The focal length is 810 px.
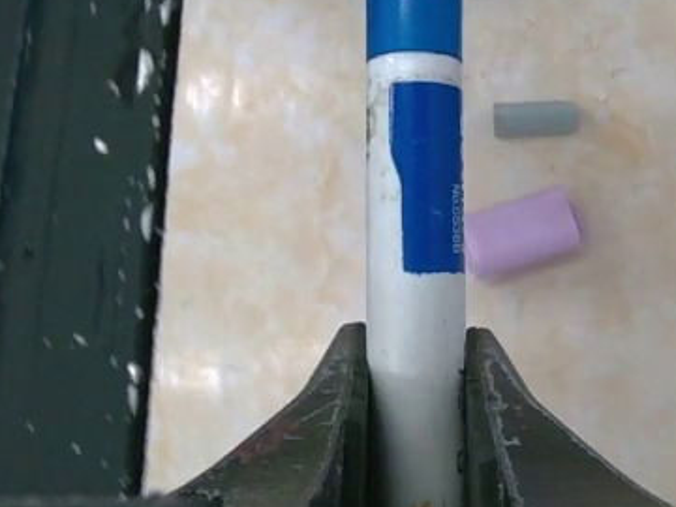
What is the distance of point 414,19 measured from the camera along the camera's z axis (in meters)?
0.12

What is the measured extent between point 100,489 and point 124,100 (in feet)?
0.50

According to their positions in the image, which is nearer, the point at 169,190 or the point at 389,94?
the point at 389,94

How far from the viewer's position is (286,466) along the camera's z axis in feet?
0.28

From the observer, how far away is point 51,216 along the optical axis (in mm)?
337

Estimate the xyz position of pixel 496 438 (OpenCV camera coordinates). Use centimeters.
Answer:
(1.8, 2.1, 9.2)

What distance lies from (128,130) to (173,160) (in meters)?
0.02

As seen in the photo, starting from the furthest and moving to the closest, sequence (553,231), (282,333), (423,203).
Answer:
(282,333) → (553,231) → (423,203)

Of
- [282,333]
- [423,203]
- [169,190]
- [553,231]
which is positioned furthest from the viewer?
[169,190]

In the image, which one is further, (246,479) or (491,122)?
(491,122)

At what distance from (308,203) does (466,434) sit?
209 millimetres

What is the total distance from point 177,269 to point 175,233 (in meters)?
0.01

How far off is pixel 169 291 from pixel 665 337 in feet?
0.60

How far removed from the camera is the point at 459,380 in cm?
11.7

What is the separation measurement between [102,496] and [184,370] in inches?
2.03

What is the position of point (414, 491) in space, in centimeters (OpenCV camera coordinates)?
(1.1, 3.3, 11.3)

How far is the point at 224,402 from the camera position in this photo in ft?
1.00

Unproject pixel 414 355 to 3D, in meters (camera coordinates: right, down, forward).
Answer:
(0.011, 0.014, 0.114)

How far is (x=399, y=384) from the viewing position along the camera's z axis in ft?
0.38

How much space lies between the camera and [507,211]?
0.918 feet

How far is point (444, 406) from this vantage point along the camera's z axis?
114 mm

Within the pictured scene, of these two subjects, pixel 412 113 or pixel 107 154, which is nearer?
pixel 412 113

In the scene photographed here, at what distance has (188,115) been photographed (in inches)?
13.31
